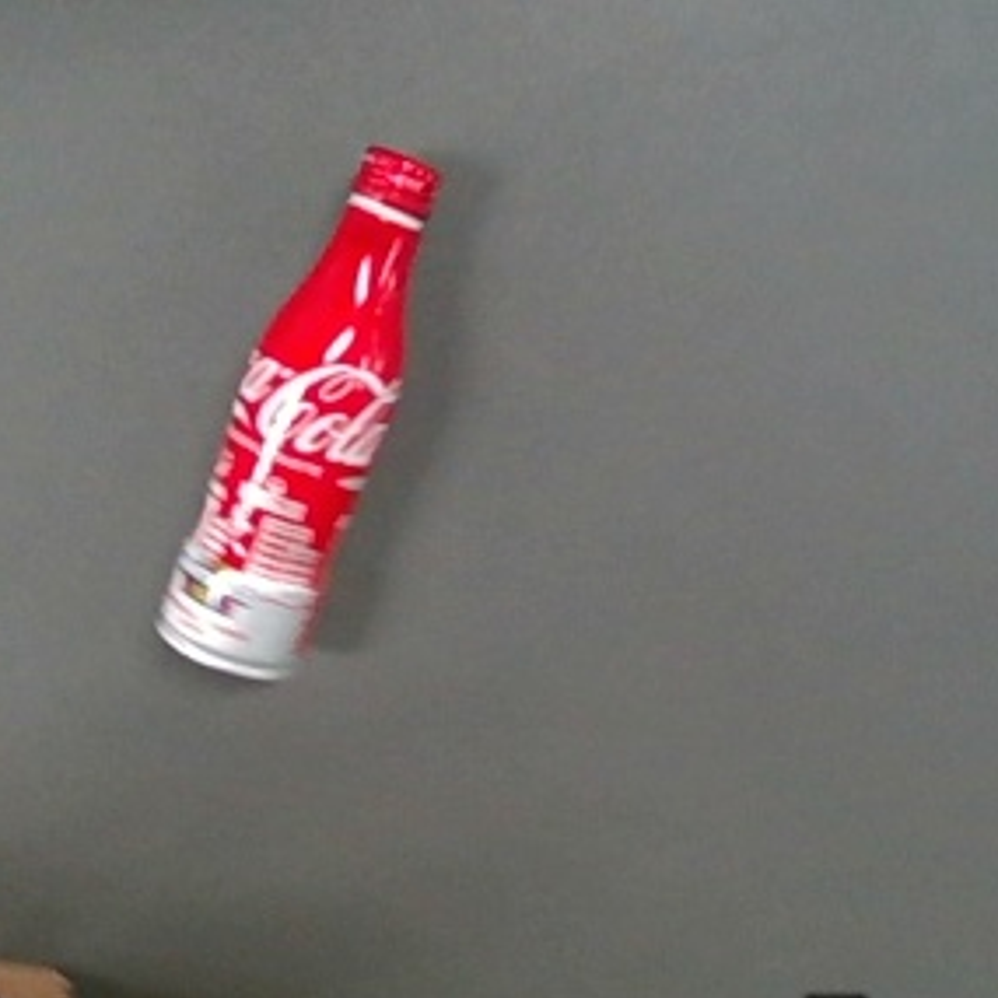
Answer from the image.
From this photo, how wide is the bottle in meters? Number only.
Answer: 0.048
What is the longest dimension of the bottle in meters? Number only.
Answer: 0.183
